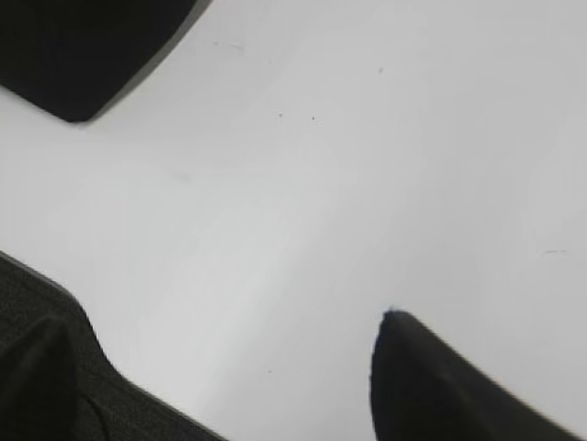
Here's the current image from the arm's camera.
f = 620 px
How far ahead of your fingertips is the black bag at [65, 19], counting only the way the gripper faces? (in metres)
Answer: The black bag at [65, 19]: 0.246 m.
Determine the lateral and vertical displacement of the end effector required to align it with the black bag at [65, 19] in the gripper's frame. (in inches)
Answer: You'd move 3.1 in to the left and 1.6 in up.
